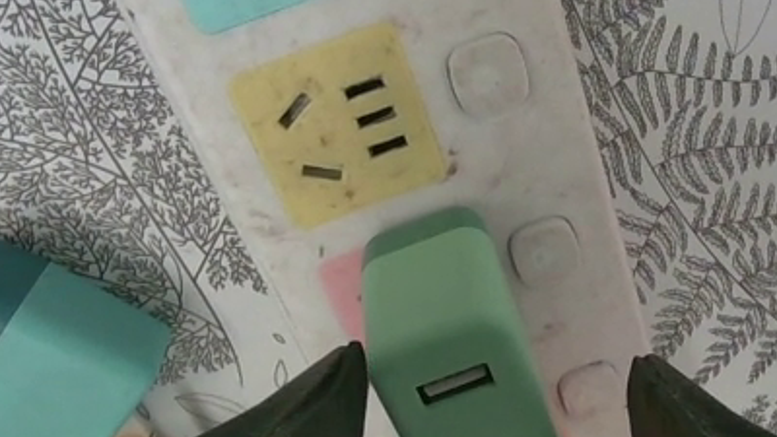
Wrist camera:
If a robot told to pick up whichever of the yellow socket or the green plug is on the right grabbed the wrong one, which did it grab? The yellow socket.
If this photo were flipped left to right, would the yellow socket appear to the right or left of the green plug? Right.
